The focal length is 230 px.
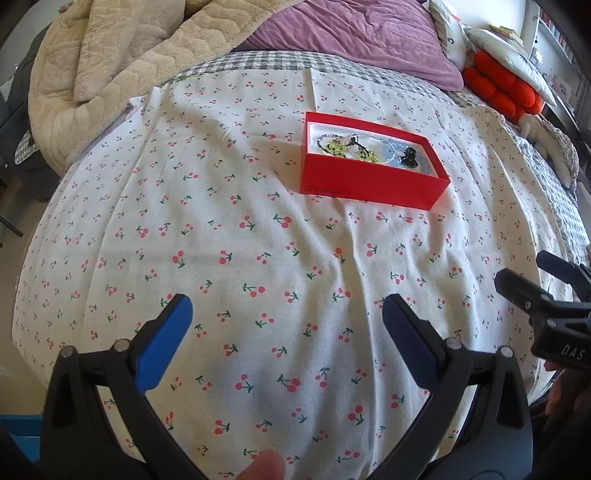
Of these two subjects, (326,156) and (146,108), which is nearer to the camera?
(326,156)

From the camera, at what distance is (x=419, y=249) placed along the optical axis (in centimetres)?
21.9

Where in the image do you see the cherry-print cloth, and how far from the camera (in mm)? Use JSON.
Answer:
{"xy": [259, 259], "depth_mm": 204}

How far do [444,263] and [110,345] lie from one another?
360mm

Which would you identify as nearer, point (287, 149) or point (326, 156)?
point (326, 156)

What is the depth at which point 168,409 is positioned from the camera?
0.12 m

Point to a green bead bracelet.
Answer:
(338, 148)

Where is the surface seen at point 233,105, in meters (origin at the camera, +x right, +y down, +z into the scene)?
(-0.089, -0.218, 0.339)

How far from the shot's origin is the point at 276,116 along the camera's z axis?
1.040ft

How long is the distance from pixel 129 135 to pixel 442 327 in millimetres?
564

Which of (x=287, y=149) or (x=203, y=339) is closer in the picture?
(x=203, y=339)

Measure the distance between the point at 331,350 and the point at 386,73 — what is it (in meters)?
0.63

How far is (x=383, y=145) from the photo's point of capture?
0.25 m

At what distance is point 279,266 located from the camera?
0.20 m

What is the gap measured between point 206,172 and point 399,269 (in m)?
0.24

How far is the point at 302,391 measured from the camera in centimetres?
14.6

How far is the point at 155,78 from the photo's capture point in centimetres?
35.4

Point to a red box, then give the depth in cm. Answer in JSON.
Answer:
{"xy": [373, 181], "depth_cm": 22.8}

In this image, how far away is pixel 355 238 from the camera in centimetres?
22.2

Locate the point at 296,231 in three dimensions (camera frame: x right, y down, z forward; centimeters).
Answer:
(1.0, -0.1, 22.2)
